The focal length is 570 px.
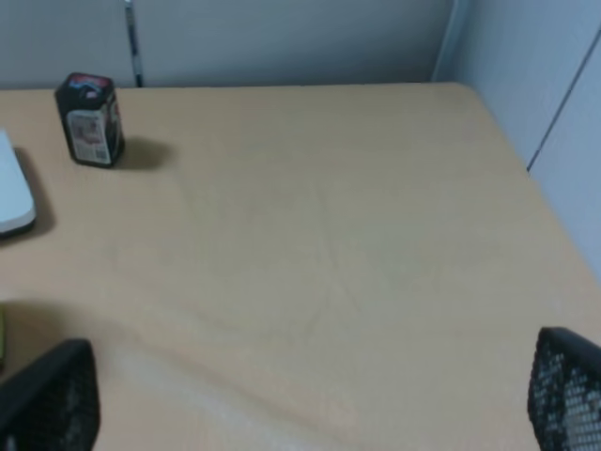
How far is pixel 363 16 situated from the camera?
0.70 meters

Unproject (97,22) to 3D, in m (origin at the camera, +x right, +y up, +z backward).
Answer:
(-0.216, 0.215, -0.608)

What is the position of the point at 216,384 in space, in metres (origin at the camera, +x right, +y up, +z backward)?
(-0.062, -0.115, -0.416)

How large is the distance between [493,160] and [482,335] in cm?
23.3

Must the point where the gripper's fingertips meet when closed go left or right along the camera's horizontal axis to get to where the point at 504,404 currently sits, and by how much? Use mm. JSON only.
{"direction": "right", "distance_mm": 149}

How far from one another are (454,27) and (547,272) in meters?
0.37

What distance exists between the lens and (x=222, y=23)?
2.144ft

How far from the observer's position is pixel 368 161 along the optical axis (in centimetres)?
60.5

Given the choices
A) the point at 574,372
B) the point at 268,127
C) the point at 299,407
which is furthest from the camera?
the point at 268,127

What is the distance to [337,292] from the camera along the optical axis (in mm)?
484

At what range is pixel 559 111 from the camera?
1.849ft

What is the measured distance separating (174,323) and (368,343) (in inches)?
6.04

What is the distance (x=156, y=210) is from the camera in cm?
52.6

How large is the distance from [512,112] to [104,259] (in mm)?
462

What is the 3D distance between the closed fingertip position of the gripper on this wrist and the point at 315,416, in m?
0.31

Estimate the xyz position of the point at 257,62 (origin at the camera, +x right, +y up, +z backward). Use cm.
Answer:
(-5.5, 20.1, -70.3)

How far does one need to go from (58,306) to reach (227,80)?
0.37 metres

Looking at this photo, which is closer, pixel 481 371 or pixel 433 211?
pixel 481 371

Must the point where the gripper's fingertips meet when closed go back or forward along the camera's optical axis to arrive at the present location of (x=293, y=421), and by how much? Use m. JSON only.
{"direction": "forward", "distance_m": 0.284}

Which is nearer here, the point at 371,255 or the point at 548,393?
the point at 548,393

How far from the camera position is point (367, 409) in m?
0.42

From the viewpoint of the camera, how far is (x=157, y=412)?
398 millimetres

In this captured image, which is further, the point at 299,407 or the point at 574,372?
the point at 299,407

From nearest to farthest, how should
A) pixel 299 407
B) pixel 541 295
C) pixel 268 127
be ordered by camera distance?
pixel 299 407 → pixel 541 295 → pixel 268 127

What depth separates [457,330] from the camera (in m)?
0.47

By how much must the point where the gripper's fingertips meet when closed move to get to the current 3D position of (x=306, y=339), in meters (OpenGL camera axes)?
(0.001, -0.059, -0.329)

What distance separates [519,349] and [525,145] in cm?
25.6
